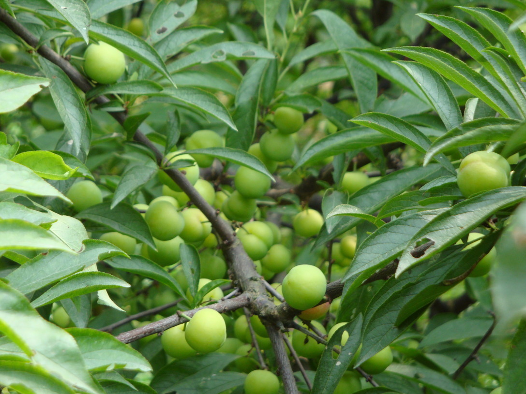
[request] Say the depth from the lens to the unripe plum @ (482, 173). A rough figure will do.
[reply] Around 16 inches.
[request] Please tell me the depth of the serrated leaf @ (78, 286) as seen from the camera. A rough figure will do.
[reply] Around 17 inches.
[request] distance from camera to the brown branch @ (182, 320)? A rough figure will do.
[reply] Around 19 inches.
